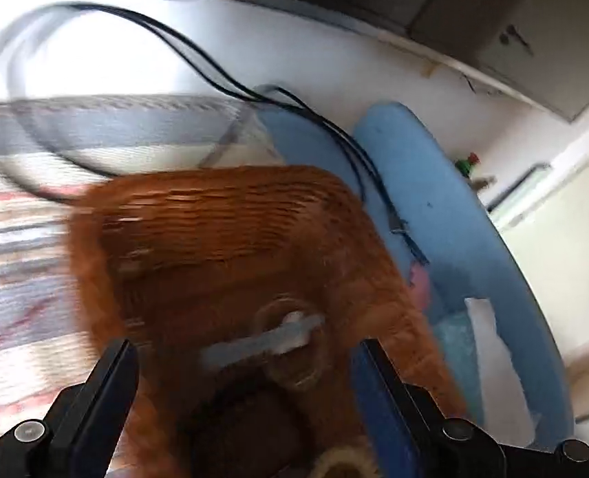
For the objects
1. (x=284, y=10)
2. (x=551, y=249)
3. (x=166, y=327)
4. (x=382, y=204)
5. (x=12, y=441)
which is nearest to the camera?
(x=12, y=441)

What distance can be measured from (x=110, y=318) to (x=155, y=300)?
0.239 feet

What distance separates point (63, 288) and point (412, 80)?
47.5 cm

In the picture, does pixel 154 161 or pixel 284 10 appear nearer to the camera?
pixel 284 10

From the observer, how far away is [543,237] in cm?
204.7

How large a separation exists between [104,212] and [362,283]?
16.6cm

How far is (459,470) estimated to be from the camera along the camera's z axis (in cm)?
6.5

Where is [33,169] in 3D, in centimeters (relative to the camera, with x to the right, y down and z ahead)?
(-16.5, -4.5, 23.0)

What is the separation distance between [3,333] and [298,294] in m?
0.186

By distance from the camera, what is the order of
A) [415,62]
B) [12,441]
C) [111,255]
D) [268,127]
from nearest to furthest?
[12,441] → [111,255] → [268,127] → [415,62]

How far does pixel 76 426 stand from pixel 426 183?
0.383 meters

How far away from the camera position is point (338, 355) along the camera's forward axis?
0.884ft

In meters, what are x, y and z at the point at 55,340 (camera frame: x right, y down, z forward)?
(-0.124, 0.054, 0.193)

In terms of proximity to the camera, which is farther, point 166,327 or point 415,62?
point 415,62

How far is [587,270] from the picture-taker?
1.841m

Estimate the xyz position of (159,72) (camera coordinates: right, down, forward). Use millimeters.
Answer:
(-105, -132, 305)

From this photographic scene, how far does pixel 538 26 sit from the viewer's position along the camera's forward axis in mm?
305

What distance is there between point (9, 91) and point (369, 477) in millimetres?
343

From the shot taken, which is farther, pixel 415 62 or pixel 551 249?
pixel 551 249

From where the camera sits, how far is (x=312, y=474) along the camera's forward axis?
20.0 cm

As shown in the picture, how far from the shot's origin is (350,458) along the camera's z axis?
216 millimetres

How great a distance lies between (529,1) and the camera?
0.261 meters
